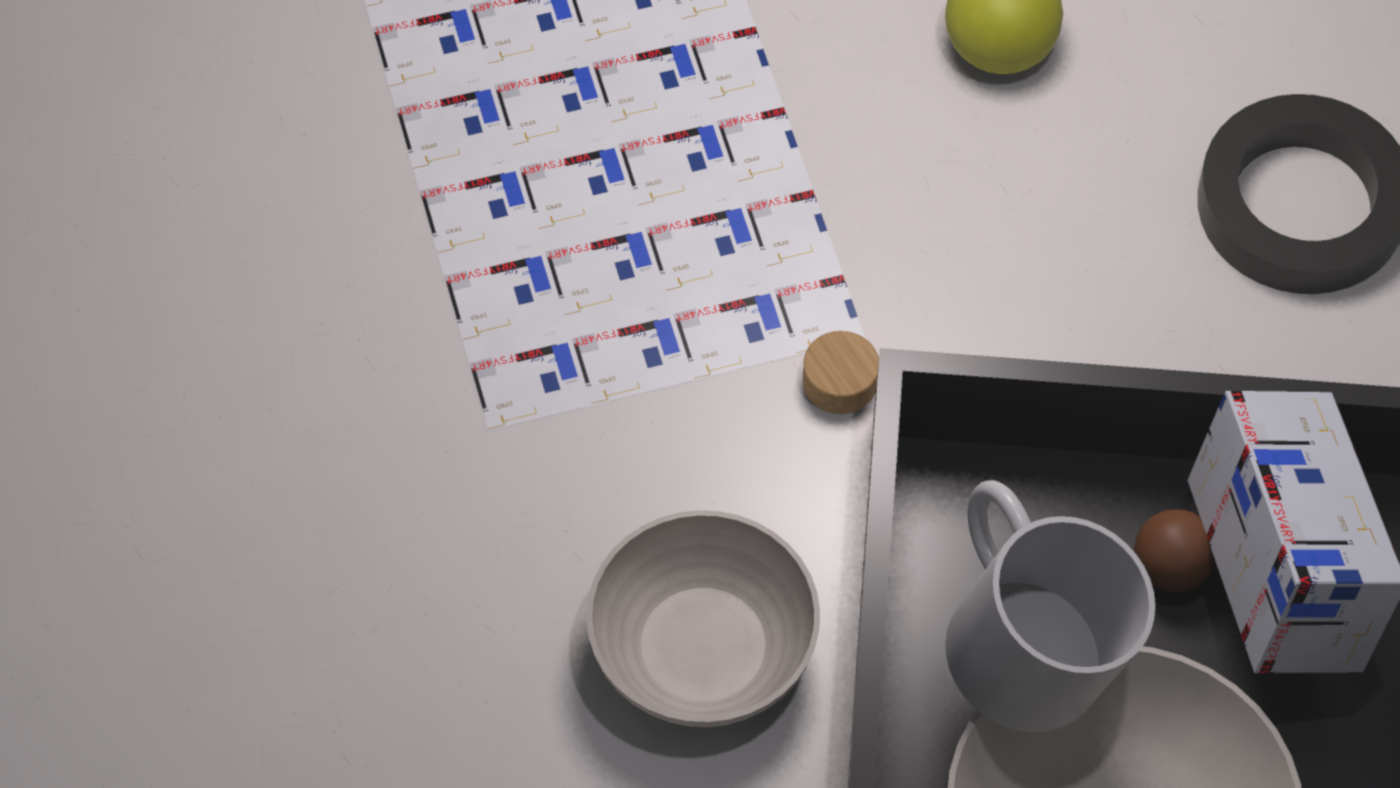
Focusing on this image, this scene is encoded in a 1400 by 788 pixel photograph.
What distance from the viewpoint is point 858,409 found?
188.4 cm

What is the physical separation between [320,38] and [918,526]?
453 mm

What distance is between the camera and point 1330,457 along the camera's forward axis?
1.760 meters

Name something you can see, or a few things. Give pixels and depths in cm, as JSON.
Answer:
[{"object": "bowl", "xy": [703, 618], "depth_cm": 182.1}]

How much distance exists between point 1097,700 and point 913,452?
0.177m

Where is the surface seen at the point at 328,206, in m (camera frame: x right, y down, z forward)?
(-0.205, -0.103, 1.947)

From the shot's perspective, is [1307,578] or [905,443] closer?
[1307,578]

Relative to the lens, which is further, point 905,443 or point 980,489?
point 905,443

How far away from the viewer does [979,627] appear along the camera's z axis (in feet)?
5.571

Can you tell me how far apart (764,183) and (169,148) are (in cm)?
33.2

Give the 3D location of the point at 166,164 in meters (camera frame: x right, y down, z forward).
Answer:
(-0.296, -0.127, 1.960)

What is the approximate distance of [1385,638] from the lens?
1.817m

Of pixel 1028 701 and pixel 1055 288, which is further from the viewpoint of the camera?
pixel 1055 288

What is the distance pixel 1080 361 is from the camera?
1.900 metres

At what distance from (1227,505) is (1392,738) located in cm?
14.7

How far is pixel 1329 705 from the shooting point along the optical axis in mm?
1799

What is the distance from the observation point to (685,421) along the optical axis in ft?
6.174

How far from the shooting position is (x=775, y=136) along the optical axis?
6.462 ft
